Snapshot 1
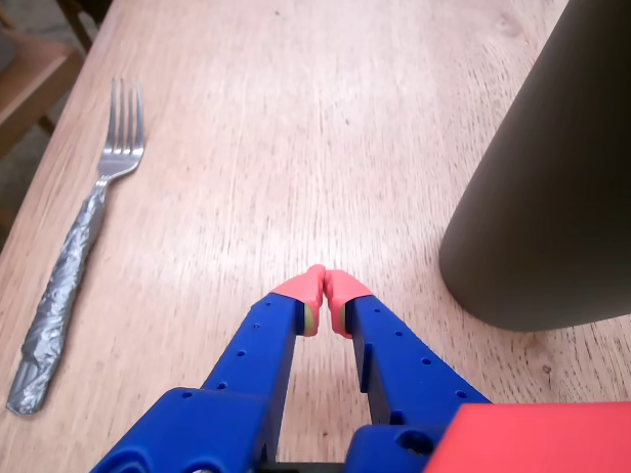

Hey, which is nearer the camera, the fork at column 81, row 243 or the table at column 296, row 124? The fork
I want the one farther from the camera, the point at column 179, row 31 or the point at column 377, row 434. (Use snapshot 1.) The point at column 179, row 31
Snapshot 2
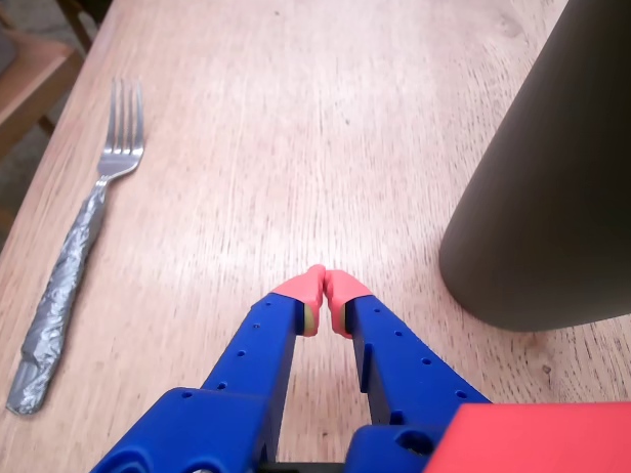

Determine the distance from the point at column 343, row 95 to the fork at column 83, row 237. 17.4 centimeters
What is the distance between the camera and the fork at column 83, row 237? 29.7 centimeters
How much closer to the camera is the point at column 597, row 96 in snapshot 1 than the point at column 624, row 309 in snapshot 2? 5.2 centimeters
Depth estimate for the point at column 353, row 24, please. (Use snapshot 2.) 45.0 centimeters
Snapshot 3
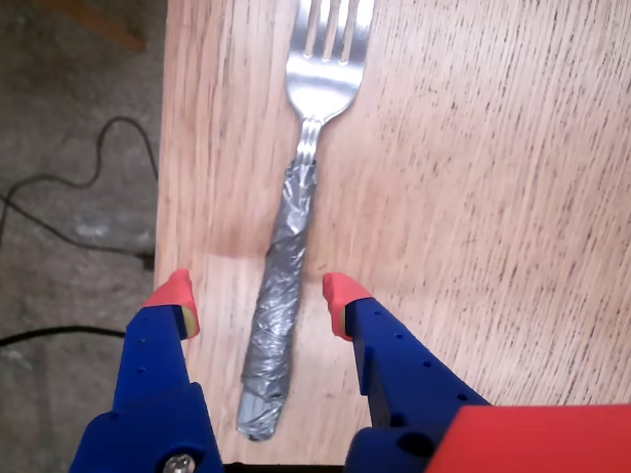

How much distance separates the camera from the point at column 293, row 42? 20.3 centimeters
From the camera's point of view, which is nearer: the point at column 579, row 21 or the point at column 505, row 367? The point at column 579, row 21
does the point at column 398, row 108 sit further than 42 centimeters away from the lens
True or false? False
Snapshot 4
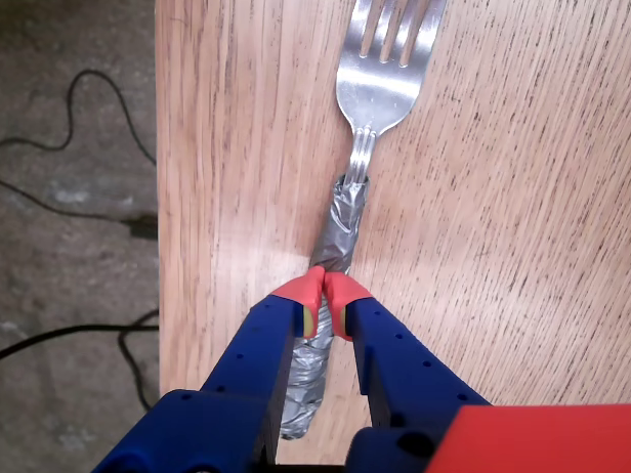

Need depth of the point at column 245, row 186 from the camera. 20.3 centimeters
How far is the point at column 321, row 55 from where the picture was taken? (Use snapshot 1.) 42.2 centimeters
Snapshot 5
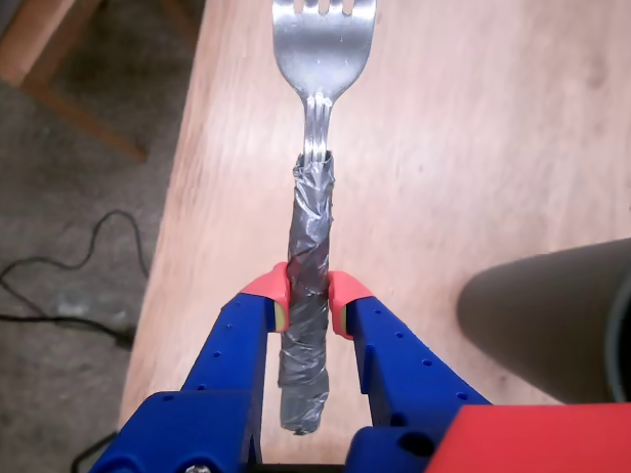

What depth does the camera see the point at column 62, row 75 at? 135.2 centimeters
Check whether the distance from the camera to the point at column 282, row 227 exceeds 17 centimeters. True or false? True
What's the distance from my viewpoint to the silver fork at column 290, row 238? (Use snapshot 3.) 21.1 centimeters
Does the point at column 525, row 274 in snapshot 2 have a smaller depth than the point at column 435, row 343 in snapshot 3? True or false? True
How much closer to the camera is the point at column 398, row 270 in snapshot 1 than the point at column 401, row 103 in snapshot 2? 8.7 centimeters
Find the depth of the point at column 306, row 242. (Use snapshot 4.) 21.3 centimeters
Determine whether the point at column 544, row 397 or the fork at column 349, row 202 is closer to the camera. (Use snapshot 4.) The fork at column 349, row 202
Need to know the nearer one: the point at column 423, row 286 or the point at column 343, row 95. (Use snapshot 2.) The point at column 423, row 286
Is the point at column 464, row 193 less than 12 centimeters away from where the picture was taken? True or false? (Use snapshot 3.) False
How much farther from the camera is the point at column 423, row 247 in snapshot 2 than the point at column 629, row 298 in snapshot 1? 13.4 centimeters
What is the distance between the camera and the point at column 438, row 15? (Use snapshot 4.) 17.2 centimeters
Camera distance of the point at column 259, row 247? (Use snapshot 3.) 22.5 centimeters
